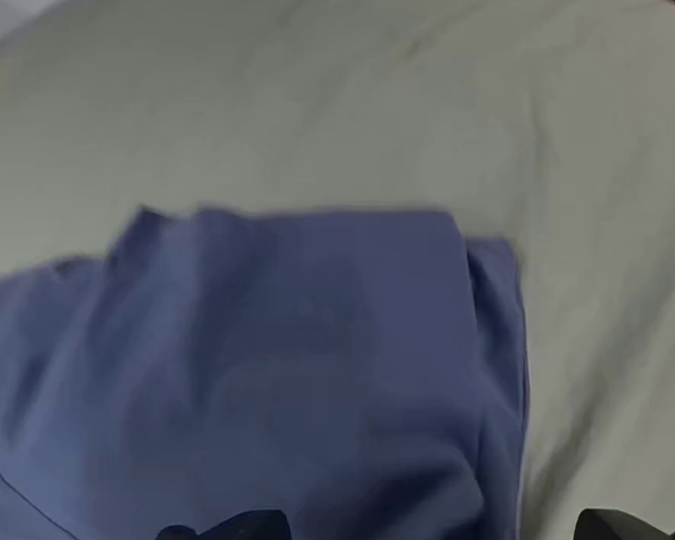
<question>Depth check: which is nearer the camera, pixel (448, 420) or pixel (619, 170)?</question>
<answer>pixel (448, 420)</answer>
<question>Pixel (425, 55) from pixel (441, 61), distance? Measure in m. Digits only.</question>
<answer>0.014</answer>
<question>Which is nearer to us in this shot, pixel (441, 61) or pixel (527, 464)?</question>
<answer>pixel (527, 464)</answer>
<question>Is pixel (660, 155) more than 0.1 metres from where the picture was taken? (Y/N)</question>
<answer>Y</answer>
